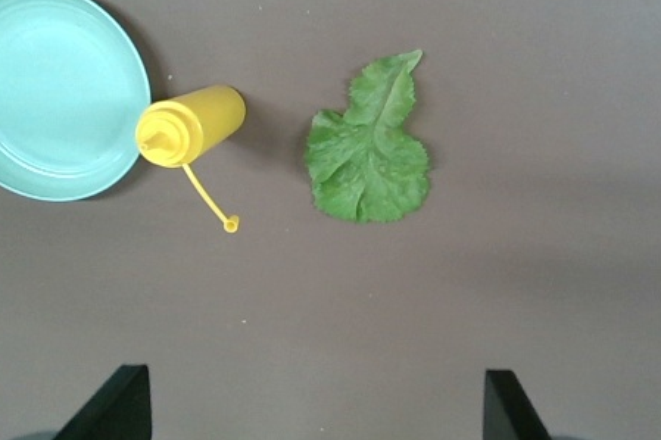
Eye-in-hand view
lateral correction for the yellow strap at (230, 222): left
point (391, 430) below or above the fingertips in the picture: below
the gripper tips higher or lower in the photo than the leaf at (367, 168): lower
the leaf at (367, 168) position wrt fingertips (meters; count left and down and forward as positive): (-0.021, -0.022, 0.374)
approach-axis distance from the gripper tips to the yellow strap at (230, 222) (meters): 0.258
